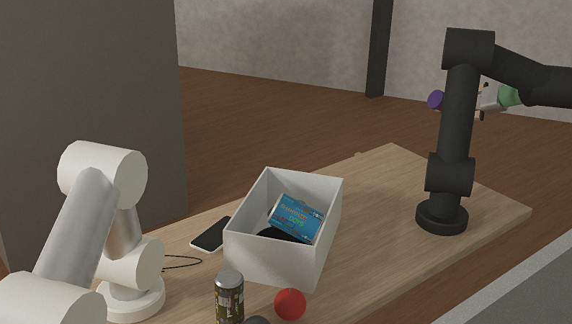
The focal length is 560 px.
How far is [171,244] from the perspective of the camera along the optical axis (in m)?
1.333

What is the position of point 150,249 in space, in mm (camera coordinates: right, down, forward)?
(-259, 167, 1076)

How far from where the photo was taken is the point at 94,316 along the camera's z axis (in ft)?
2.392

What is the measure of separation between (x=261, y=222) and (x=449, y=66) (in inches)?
23.21

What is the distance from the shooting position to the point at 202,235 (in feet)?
4.436

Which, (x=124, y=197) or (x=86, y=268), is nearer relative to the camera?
(x=86, y=268)

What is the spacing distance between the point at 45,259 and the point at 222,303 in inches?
13.89

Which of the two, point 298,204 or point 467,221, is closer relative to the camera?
point 298,204

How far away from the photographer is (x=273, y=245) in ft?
3.799

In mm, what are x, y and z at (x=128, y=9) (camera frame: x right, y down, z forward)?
(-660, -639, 2368)

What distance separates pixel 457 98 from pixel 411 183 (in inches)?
14.64

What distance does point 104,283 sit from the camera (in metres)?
1.152

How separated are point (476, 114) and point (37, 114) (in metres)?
1.710

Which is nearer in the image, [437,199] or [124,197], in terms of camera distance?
[124,197]

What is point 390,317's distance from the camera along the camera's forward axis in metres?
2.327

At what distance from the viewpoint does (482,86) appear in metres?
1.539

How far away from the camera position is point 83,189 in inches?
35.00
